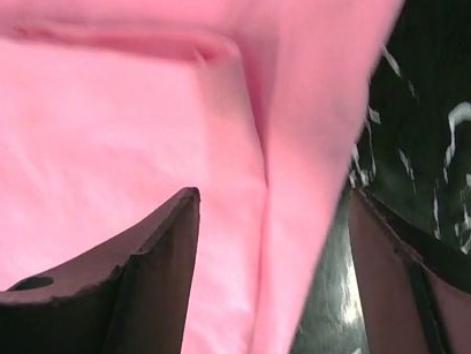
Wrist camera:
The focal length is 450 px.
how far forward must the claw go to be level with the pink fabric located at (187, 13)
Give it in inches. Answer in JSON. Answer: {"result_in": 3.2}
lateral delta fingertips to the pink fabric
Give it in inches. Answer in JSON. Use signs: + is left. Answer: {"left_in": 1.4}
